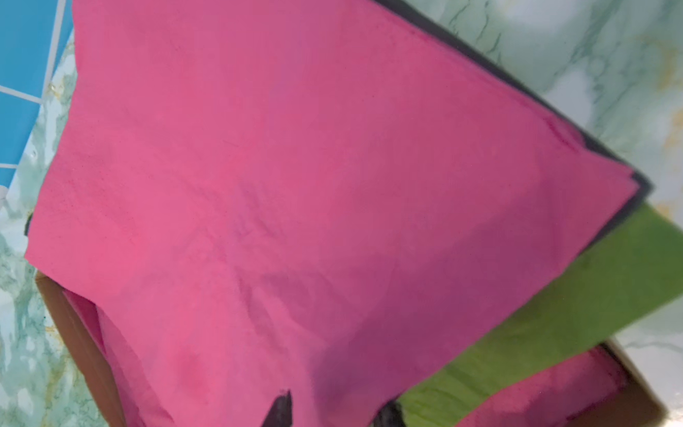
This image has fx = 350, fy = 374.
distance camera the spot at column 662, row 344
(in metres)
0.128
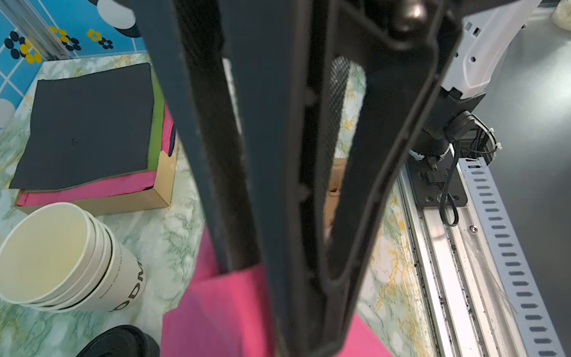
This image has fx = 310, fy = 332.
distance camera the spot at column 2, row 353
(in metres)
0.424
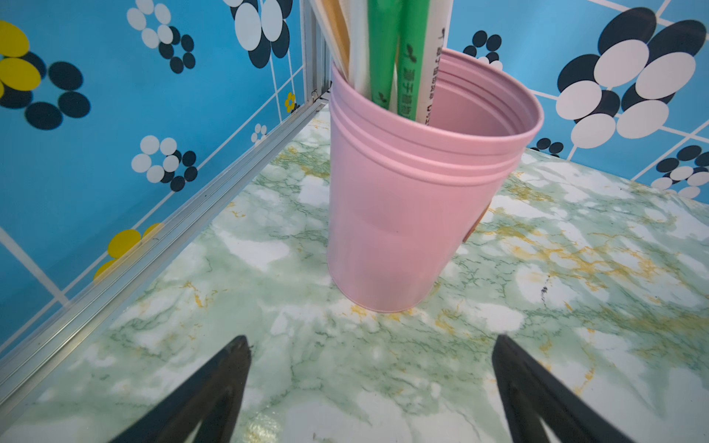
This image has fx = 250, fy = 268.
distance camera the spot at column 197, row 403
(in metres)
0.068
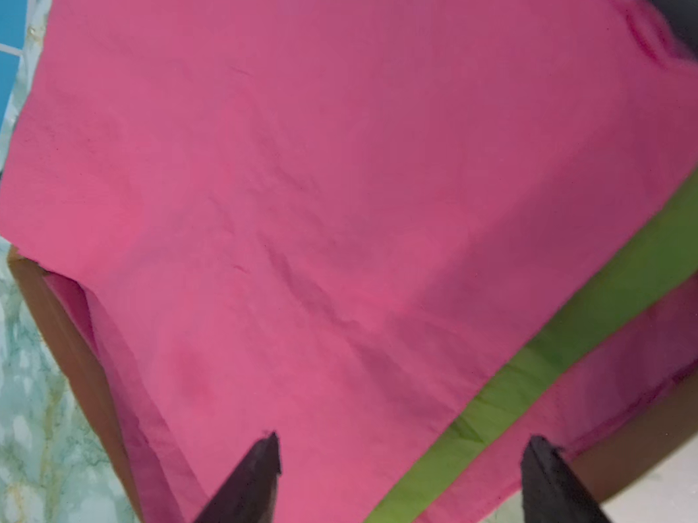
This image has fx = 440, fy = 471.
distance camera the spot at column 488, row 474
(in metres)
0.126
